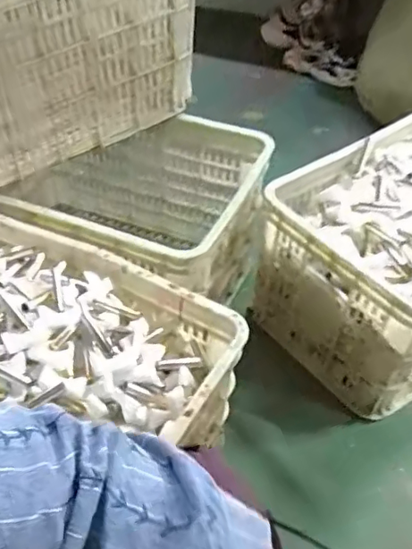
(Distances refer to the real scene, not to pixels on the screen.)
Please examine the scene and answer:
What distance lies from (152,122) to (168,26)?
149 millimetres

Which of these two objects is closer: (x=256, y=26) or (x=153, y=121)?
(x=153, y=121)

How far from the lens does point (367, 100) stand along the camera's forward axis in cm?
166.8

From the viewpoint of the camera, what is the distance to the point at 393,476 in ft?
2.89

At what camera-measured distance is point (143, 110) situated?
1046 mm

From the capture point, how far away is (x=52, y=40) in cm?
89.6

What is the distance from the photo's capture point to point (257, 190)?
3.466ft

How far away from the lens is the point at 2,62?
90.4cm

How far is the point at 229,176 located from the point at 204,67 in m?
0.75

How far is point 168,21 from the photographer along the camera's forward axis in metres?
0.99

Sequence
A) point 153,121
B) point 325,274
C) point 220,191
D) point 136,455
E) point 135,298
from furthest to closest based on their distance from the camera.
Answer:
point 220,191
point 153,121
point 325,274
point 135,298
point 136,455

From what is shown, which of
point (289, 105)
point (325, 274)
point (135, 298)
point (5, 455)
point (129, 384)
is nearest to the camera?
point (5, 455)

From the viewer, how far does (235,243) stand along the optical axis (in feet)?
3.49

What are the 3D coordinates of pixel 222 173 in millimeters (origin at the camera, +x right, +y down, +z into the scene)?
(20, -181, 1143)

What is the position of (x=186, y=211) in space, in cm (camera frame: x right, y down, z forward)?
(-5.3, -12.5, 126.0)

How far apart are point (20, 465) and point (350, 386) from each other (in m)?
0.80

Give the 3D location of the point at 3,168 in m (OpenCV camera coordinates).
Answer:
(-0.342, -0.170, 0.926)

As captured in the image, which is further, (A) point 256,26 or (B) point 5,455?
(A) point 256,26

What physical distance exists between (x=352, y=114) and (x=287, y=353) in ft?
2.86

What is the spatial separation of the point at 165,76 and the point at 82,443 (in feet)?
2.84

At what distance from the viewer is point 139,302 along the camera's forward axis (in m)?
0.82

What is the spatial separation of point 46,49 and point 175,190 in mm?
401

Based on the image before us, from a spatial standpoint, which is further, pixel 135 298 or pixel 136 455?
pixel 135 298
